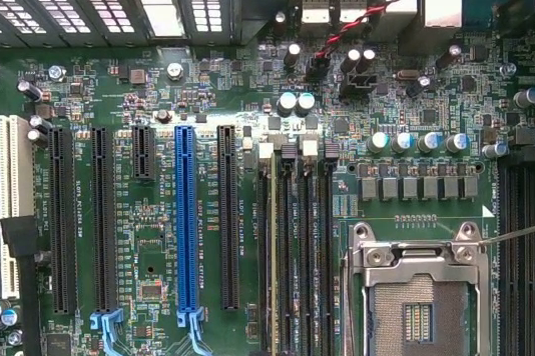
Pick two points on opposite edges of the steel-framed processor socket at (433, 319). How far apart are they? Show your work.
True span ≈ 7.6 cm
Edges: (344, 322), (489, 318)
Apparent span = √((489 − 344)² + (322 − 318)²) = 145 px
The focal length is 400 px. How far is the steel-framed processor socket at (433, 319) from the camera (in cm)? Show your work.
Distance from the camera = focal length × true span ÷ apparent span = 400 × 7.6 ÷ 145 = 21.0 cm
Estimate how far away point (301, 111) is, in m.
0.198
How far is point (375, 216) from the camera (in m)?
0.202
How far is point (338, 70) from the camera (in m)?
0.200
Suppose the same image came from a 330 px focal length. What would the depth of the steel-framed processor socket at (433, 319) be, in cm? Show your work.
Distance from the camera = focal length × true span ÷ apparent span = 330 × 7.6 ÷ 145 = 17.3 cm
